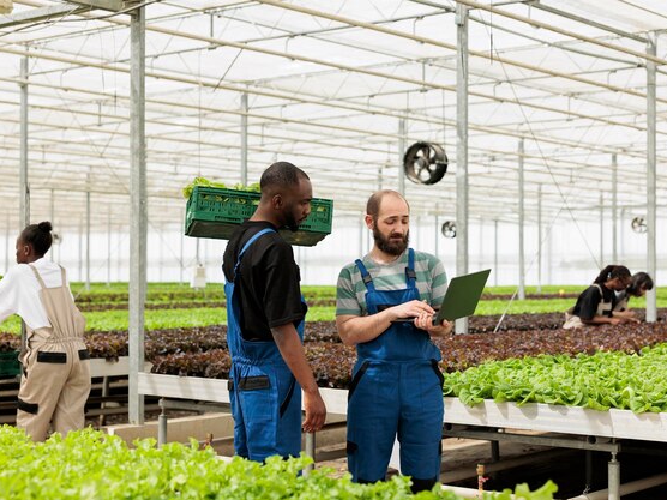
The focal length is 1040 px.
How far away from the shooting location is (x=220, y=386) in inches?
270

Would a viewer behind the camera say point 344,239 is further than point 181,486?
Yes

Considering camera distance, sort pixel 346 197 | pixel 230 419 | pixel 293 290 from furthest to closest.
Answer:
pixel 346 197, pixel 230 419, pixel 293 290

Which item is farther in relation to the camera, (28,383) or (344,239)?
(344,239)

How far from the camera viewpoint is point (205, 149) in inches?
1099

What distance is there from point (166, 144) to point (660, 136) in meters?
13.0

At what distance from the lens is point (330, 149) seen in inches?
1168

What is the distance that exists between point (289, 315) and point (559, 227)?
45800 mm

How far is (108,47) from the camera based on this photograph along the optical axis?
15750mm

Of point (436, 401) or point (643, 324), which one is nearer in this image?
point (436, 401)

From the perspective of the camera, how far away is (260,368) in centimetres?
388

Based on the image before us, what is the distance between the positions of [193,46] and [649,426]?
1160 cm

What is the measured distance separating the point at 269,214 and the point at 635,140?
23.4 meters

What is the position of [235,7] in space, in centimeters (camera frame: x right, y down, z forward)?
(-125, -311, 1326)

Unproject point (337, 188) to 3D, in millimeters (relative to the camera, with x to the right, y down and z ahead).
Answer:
(148, -2161, 36563)

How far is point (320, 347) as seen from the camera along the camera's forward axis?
8664mm

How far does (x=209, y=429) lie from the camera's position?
872cm

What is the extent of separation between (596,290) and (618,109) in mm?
12441

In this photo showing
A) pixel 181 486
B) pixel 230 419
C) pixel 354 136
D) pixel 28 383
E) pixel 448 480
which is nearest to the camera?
pixel 181 486

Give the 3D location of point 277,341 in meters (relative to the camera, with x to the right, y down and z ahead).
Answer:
(-0.20, 0.33, 3.74)

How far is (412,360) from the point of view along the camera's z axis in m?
4.04

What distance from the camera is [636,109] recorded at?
2109 cm

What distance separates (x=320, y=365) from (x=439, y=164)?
20.4 feet
